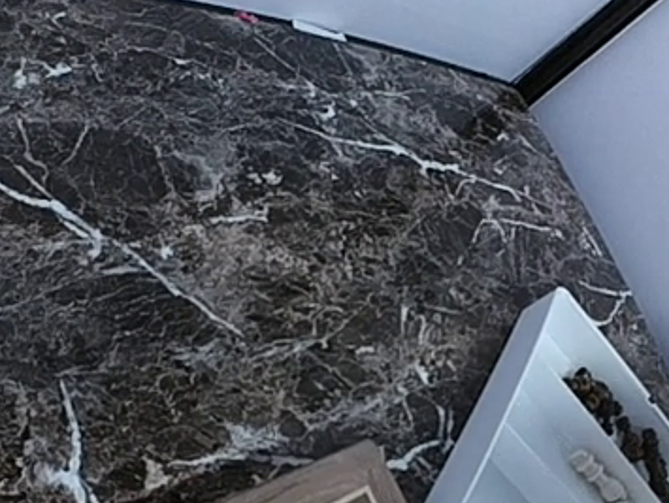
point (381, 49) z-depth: 0.626 m
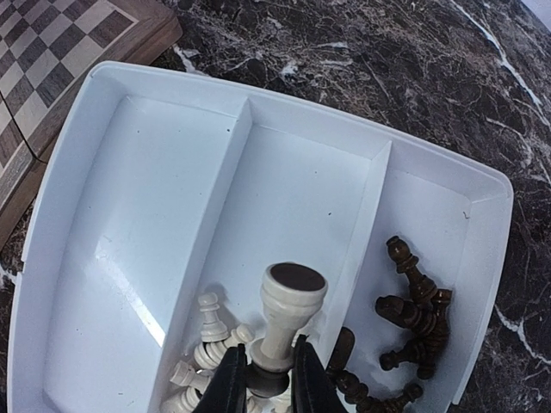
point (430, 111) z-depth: 0.183 m
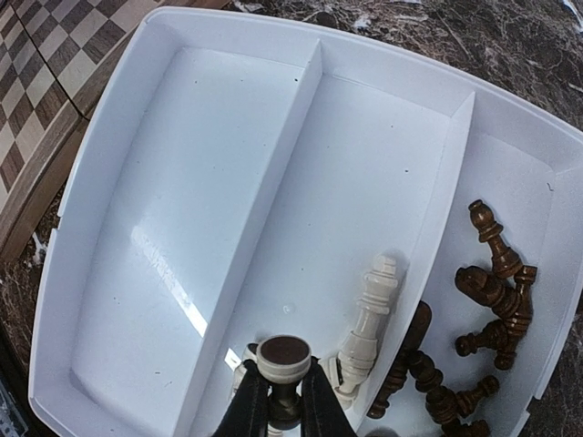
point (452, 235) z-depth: 0.147 m
